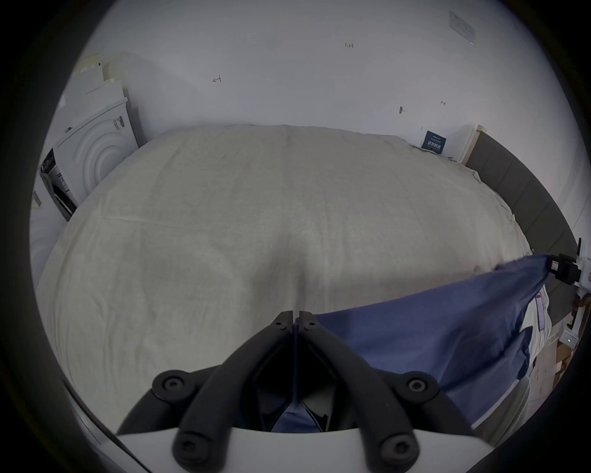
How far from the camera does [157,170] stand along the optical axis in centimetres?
42.7

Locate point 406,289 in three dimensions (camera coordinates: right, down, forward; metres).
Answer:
(0.182, 0.085, 0.243)

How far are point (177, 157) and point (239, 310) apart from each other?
0.577 meters

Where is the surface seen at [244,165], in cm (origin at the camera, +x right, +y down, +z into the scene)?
(-13.9, -19.2, 43.3)

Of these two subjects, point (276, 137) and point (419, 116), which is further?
point (419, 116)

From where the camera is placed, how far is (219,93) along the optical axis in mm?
653

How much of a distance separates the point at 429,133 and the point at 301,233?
3.617 feet

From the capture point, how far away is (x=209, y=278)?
9.33 inches

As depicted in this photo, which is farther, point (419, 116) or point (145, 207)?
point (419, 116)

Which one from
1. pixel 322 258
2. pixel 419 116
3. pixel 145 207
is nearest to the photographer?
pixel 322 258

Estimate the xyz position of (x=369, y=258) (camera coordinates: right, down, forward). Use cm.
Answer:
(12.3, 3.6, 27.4)

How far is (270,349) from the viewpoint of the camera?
0.069 m

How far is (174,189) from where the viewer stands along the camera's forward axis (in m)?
0.361

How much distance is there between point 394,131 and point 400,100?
19.3 centimetres

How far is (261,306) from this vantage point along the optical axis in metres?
0.219

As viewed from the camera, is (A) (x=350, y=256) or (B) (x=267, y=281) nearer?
(B) (x=267, y=281)

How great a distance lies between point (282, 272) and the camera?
0.252m

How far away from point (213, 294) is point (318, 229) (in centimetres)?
20.0

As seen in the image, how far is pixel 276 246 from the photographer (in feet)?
0.913

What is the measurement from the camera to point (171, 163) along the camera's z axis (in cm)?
45.3

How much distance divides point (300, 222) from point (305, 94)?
0.772 meters

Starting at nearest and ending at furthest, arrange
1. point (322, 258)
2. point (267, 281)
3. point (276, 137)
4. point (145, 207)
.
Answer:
point (267, 281) < point (322, 258) < point (145, 207) < point (276, 137)

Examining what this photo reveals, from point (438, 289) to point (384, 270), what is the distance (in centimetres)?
10.5
